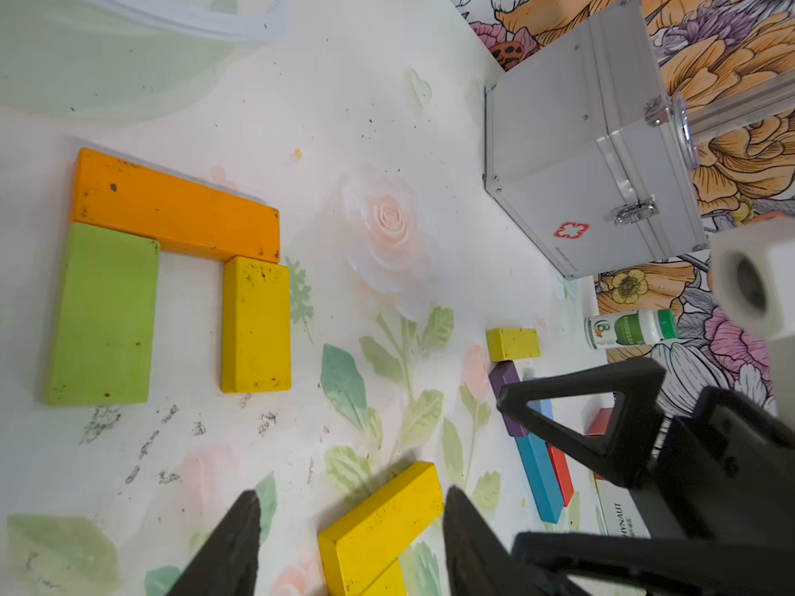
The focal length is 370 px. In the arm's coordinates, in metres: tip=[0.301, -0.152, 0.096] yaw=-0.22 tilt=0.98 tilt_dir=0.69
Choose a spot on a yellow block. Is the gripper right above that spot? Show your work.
Yellow block: pixel (255, 324)
Spot straight below the gripper: (209, 468)
Offset right in the image ≈ 0.011 m
Offset up in the image ≈ 0.060 m
Image right, in the arm's axes = (cos(yaw), sin(yaw)) = (cos(-0.22), sin(-0.22)) = (0.976, -0.218)
Image up, in the arm's axes = (-sin(yaw), cos(yaw)) = (0.218, 0.976)
Move = offset right * image right + offset up * image up = 0.011 * (0.976, -0.218) + 0.060 * (0.218, 0.976) = (0.024, 0.056) m
Target = tip + move = (0.301, -0.152) + (0.024, 0.056) = (0.325, -0.096) m
Length of the move = sqrt(0.024^2 + 0.056^2) = 0.061 m
Lined up (within 0.02 m)? 0.061 >= 0.02, so no
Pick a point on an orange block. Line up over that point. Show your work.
Orange block: pixel (175, 212)
Spot straight below the gripper: (209, 468)
Offset right in the image ≈ -0.029 m
Offset up in the image ≈ 0.100 m
Image right, in the arm's axes = (cos(yaw), sin(yaw)) = (cos(-0.22), sin(-0.22)) = (0.976, -0.218)
Image up, in the arm's axes = (-sin(yaw), cos(yaw)) = (0.218, 0.976)
Move = offset right * image right + offset up * image up = -0.029 * (0.976, -0.218) + 0.100 * (0.218, 0.976) = (-0.007, 0.104) m
Target = tip + move = (0.301, -0.152) + (-0.007, 0.104) = (0.294, -0.048) m
Length of the move = sqrt((-0.007)^2 + 0.104^2) = 0.104 m
Lined up before moving (within 0.02 m)? 0.104 >= 0.02, so no
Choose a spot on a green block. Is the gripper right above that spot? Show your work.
Green block: pixel (100, 315)
Spot straight below the gripper: (209, 468)
Offset right in the image ≈ -0.049 m
Offset up in the image ≈ 0.055 m
Image right, in the arm's axes = (cos(yaw), sin(yaw)) = (cos(-0.22), sin(-0.22)) = (0.976, -0.218)
Image up, in the arm's axes = (-sin(yaw), cos(yaw)) = (0.218, 0.976)
Move = offset right * image right + offset up * image up = -0.049 * (0.976, -0.218) + 0.055 * (0.218, 0.976) = (-0.036, 0.064) m
Target = tip + move = (0.301, -0.152) + (-0.036, 0.064) = (0.265, -0.088) m
Length of the move = sqrt((-0.036)^2 + 0.064^2) = 0.073 m
Lined up (within 0.02 m)? 0.073 >= 0.02, so no
